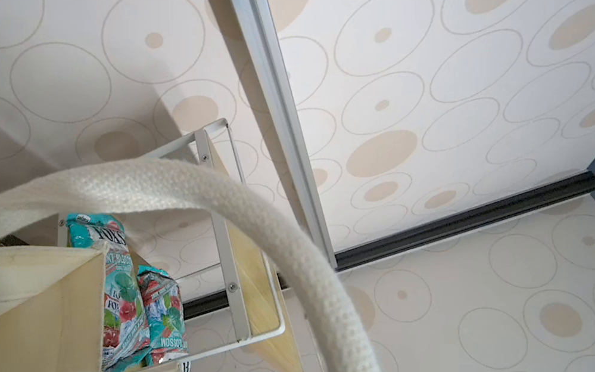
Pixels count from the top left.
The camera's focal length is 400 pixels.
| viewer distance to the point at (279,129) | 49.9 cm. |
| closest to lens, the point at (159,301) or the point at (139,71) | The point at (139,71). |
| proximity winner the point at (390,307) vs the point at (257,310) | The point at (257,310). |
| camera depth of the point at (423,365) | 83.9 cm. |
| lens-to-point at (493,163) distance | 81.4 cm. |
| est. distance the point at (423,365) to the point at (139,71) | 72.9 cm. |
